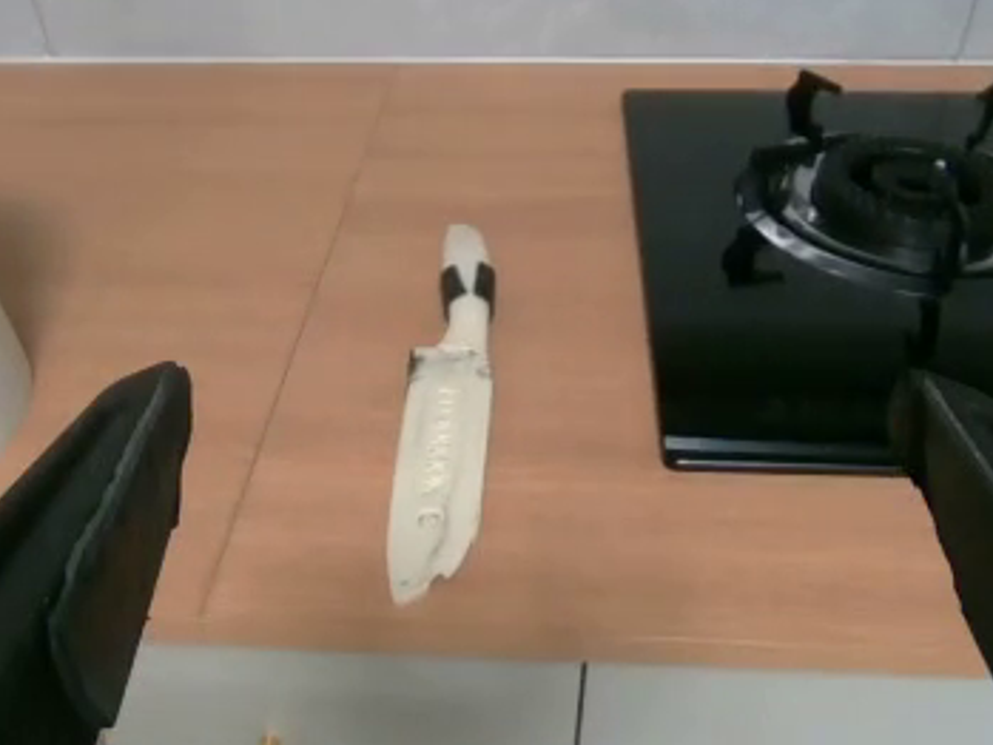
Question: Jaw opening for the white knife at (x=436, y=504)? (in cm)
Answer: Approximately 3.9 centimeters.

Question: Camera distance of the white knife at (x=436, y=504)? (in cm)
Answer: Somewhere near 39.3 centimeters.

